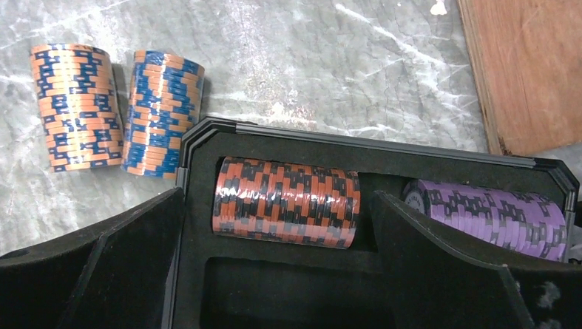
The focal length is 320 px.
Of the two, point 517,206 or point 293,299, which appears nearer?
point 517,206

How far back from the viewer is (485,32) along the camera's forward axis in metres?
0.203

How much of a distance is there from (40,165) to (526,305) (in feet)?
0.845

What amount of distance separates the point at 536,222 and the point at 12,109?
31.1 cm

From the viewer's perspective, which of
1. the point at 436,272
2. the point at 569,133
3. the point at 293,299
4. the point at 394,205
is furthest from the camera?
the point at 569,133

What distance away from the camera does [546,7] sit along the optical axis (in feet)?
0.666

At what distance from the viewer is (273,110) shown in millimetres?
212

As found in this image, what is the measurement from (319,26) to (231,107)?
0.258 ft

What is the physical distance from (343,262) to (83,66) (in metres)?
0.175

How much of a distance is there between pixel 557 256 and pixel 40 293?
0.665 feet

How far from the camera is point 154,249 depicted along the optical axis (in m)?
0.119

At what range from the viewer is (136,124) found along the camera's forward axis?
17.3 cm

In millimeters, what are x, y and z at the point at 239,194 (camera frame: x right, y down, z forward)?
(-23, 13, 146)

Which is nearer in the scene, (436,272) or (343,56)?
(436,272)

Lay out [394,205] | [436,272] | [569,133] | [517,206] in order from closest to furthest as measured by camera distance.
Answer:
[436,272], [394,205], [517,206], [569,133]

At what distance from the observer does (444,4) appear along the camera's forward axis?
21.1cm

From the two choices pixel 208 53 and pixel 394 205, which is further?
pixel 208 53

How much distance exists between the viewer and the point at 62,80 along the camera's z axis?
16.8 cm

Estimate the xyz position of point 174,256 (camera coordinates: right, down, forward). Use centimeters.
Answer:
(-5.8, 4.6, 16.1)

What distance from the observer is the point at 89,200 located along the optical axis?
0.211 metres

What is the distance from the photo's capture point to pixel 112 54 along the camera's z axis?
0.206 metres

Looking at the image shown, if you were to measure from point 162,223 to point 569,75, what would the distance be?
0.257 meters

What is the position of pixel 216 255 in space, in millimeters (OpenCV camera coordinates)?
(-38, 46, 162)
